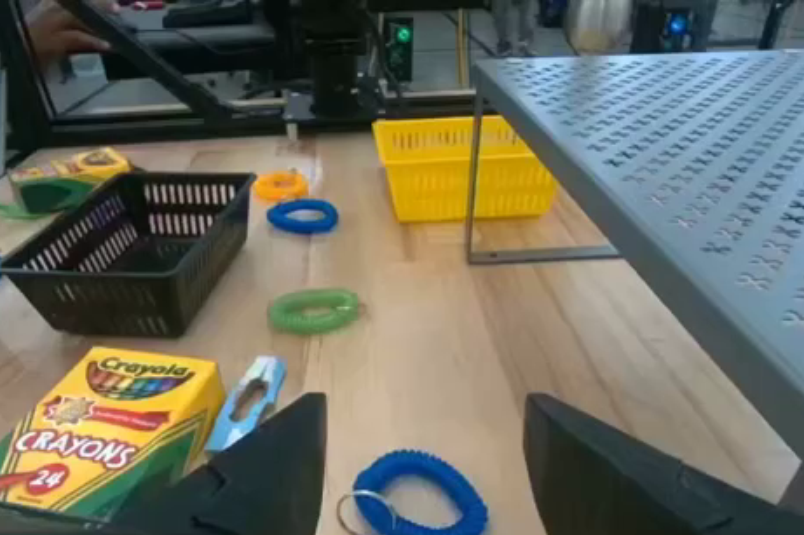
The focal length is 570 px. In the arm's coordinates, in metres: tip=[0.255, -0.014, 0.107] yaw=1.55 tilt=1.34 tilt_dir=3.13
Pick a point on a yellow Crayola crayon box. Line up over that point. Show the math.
Yellow Crayola crayon box: pixel (109, 438)
Where the gripper would land: below the picture
Offset right in the picture ≈ -0.129 m
Offset up in the picture ≈ 0.090 m
Picture right, in the arm's axes = (cos(yaw), sin(yaw)) = (cos(1.55), sin(1.55)) = (0.021, 1.000)
Picture up, in the arm's axes = (-sin(yaw), cos(yaw)) = (-1.000, 0.021)
Move = offset right × picture right + offset up × picture up = -0.129 × (0.021, 1.000) + 0.090 × (-1.000, 0.021) = (-0.093, -0.127) m
Goal = tip + move = (0.255, -0.014) + (-0.093, -0.127) = (0.162, -0.141) m
Distance to move = √((-0.093)² + (-0.127)²) = 0.157 m
Lined up before the move (within 0.02 m)? 0.157 ≥ 0.02, so no
